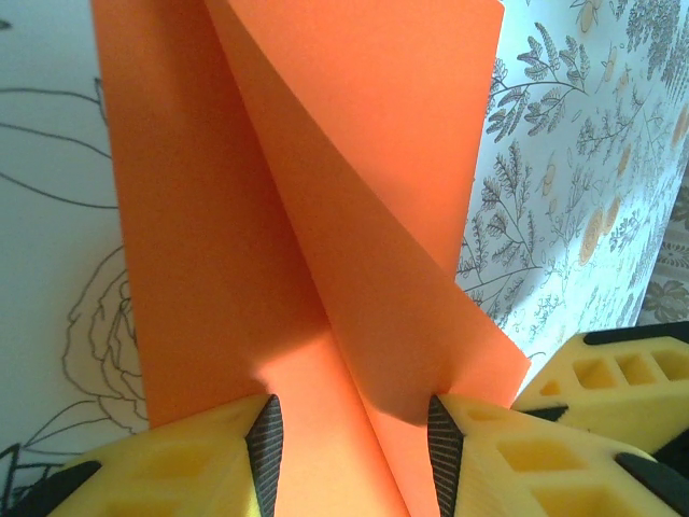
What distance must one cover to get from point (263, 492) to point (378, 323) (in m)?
0.039

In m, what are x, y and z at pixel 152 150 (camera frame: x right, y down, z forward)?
(-0.029, -0.016, 0.061)

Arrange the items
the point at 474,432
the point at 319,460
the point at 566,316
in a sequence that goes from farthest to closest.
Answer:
1. the point at 566,316
2. the point at 319,460
3. the point at 474,432

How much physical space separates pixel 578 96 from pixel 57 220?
0.195 metres

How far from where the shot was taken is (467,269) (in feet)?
0.485

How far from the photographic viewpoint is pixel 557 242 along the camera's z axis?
8.41 inches

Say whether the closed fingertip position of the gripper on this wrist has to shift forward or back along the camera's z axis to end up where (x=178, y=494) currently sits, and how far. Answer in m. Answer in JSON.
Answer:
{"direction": "back", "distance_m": 0.037}

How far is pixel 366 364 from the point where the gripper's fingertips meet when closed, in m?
0.012

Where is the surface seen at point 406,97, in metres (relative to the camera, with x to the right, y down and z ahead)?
(0.013, -0.037, 0.096)

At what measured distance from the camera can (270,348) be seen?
90 millimetres

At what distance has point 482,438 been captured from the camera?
6.8 centimetres

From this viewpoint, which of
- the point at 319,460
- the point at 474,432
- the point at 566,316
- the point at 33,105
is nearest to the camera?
the point at 33,105

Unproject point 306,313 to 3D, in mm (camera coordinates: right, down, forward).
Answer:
(-9, 12, 94)

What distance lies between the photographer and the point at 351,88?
8.4 centimetres

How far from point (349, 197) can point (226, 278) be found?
2.7cm

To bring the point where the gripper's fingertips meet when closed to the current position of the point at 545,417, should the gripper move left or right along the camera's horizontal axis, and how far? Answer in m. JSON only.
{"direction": "right", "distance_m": 0.055}

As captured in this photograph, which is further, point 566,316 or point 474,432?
point 566,316

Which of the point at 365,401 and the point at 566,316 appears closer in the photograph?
the point at 365,401

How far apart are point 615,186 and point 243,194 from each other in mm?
275

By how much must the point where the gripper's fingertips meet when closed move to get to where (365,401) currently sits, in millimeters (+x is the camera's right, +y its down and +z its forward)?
(3, 5, 24)

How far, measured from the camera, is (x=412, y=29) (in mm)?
91

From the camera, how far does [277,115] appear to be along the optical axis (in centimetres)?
7.0

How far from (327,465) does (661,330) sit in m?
0.114

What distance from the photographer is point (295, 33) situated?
0.072 metres

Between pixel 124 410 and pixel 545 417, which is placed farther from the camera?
pixel 545 417

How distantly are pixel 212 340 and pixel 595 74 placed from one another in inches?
7.82

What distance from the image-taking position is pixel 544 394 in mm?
124
